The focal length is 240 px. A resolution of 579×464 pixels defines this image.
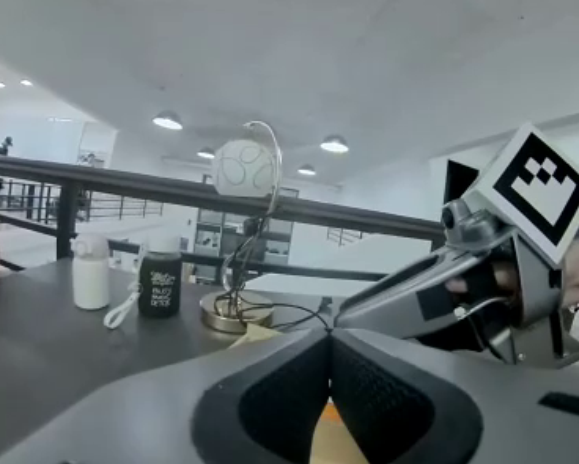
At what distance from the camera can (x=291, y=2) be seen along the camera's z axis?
2.136m

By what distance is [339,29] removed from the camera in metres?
2.423

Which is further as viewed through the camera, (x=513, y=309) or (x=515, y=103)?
(x=515, y=103)

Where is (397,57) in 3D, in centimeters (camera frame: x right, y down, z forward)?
(146.4, -250.9, 264.5)

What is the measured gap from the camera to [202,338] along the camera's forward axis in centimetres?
37.5

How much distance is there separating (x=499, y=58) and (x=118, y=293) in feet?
12.271

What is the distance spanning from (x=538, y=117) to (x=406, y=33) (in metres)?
1.918

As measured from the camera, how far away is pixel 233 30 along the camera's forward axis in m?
2.700

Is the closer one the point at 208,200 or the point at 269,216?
the point at 269,216

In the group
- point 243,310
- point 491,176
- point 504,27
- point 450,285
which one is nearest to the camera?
point 491,176

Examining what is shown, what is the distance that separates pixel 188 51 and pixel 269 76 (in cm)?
140.5

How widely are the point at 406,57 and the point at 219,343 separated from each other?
12.721ft

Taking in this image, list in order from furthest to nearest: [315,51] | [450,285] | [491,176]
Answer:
[315,51] → [450,285] → [491,176]

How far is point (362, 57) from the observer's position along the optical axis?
9.264 ft

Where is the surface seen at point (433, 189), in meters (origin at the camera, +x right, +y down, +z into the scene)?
(2.334, -0.682, 3.379)

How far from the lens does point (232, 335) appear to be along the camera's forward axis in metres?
0.402

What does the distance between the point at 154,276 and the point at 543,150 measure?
51.2 cm

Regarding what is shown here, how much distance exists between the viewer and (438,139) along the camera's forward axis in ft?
9.609

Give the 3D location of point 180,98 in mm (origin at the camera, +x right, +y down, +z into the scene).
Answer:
(-2380, -2743, 4455)

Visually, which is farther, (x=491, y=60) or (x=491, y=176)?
(x=491, y=60)

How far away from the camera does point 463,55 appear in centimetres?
221.1

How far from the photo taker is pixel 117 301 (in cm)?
43.5

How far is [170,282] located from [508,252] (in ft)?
1.539
